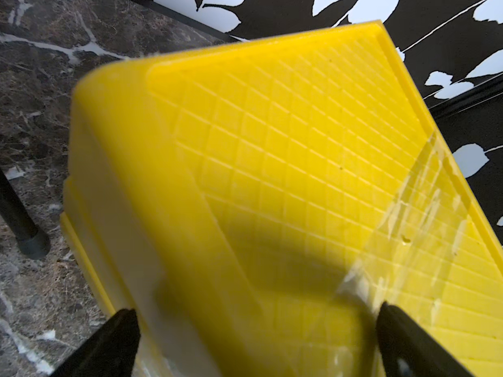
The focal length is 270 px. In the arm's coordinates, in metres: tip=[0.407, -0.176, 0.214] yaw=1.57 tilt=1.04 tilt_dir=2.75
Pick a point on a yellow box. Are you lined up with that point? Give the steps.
Yellow box: pixel (269, 198)
Spot straight below the gripper: (253, 318)
Error right in the picture: about -0.007 m (measured in the arm's xy plane; from this camera angle, the point appears right of the landing spot)
Error up in the picture: about 0.033 m
Picture right, in the arm's axes = (cos(yaw), sin(yaw)) = (cos(1.57), sin(1.57)) = (0.001, 1.000)
Picture up, in the arm's axes = (-sin(yaw), cos(yaw)) = (-1.000, 0.001)
Move = error right * picture right + error up * picture up = -0.007 * (0.001, 1.000) + 0.033 * (-1.000, 0.001) = (-0.033, -0.007) m
Goal = tip + move = (0.407, -0.176) + (-0.033, -0.007) = (0.374, -0.183) m
Distance to move = sqrt((-0.033)^2 + (-0.007)^2) = 0.034 m
Lined up (within 0.02 m)? 0.034 >= 0.02, so no
